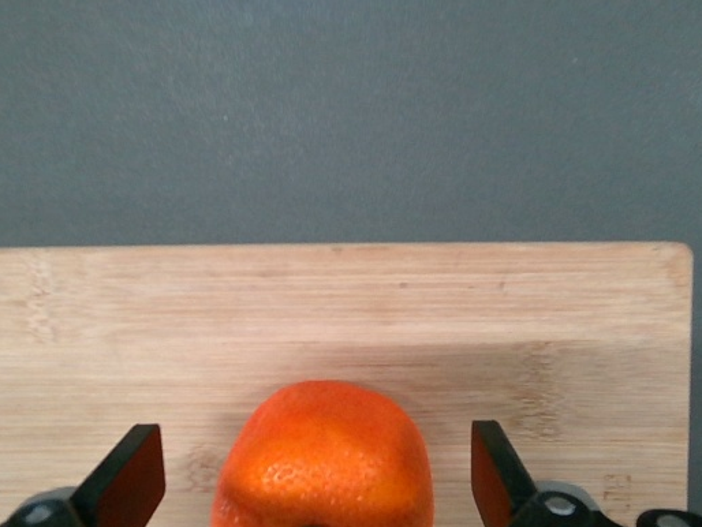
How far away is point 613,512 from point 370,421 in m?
0.11

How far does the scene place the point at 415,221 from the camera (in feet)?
0.67

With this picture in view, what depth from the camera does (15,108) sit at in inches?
8.02

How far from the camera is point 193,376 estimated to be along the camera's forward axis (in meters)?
0.20

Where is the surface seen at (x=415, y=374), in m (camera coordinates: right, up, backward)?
(0.024, -0.041, -0.194)

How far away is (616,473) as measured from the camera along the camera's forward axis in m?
0.19

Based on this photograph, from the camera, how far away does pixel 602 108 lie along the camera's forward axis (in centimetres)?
19.9

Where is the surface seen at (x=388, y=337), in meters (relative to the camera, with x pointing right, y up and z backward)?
(0.014, -0.027, -0.193)

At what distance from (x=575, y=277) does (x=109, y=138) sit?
18.3cm

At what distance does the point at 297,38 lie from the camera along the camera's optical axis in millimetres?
200

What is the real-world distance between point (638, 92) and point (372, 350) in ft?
0.46

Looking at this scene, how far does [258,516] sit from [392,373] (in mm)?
73

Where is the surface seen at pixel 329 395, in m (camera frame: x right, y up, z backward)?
(-0.007, -0.041, -0.165)

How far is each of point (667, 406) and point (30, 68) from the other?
0.890 feet

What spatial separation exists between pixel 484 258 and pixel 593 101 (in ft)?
0.25

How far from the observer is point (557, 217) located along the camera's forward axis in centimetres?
20.2

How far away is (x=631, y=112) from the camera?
19.9 centimetres

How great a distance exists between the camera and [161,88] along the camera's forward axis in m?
0.20
